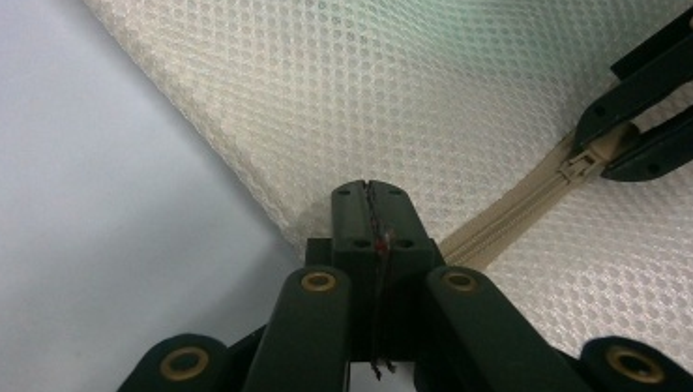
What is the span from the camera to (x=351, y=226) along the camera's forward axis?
82 millimetres

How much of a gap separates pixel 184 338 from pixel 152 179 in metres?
0.065

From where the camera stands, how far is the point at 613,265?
0.408ft

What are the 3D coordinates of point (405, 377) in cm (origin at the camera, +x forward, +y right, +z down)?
(9.2, 1.3, 4.1)

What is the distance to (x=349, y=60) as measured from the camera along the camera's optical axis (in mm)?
135

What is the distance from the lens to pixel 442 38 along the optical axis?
14.9 centimetres

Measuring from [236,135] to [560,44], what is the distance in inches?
4.80

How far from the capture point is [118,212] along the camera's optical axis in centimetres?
10.6

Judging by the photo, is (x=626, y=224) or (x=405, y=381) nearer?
(x=405, y=381)

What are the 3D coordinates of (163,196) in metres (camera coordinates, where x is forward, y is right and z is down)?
(0.110, -0.051, 0.000)

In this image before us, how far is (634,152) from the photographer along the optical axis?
12.2 centimetres

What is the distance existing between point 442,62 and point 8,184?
13.8 centimetres

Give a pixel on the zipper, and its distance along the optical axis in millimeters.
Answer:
[493, 227], 109 millimeters

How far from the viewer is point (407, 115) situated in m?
0.132

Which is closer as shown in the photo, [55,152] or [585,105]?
[55,152]

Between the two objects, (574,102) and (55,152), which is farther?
(574,102)

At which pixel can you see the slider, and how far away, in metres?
[585,164], 0.132 metres

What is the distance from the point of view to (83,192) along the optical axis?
107 mm

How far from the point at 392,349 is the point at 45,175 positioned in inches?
4.01
